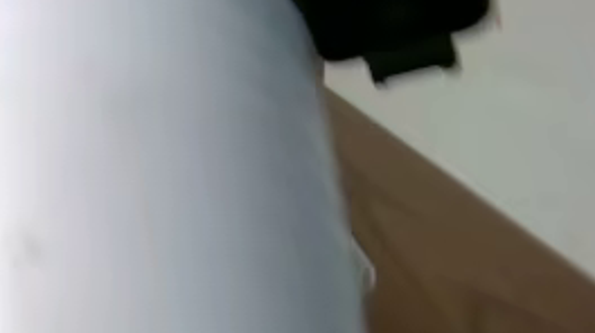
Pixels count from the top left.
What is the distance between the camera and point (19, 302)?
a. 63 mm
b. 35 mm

a

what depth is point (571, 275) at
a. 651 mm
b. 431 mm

a

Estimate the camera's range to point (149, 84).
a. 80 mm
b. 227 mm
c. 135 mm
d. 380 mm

a

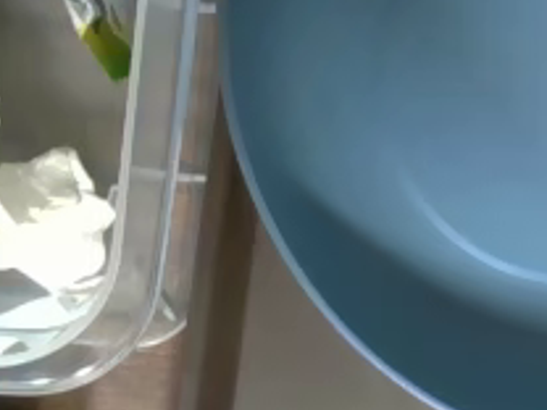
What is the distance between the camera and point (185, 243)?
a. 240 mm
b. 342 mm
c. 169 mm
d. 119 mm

a

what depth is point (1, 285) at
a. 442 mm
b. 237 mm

b

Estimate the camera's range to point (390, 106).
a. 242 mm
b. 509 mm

a

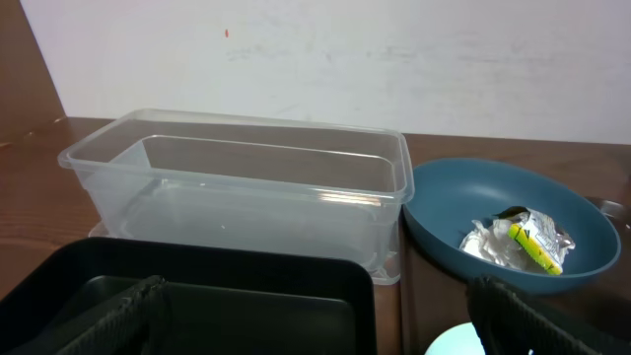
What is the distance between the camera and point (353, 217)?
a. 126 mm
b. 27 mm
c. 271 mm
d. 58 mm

c

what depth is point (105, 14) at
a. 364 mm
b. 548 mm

b

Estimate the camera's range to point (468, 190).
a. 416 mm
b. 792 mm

a

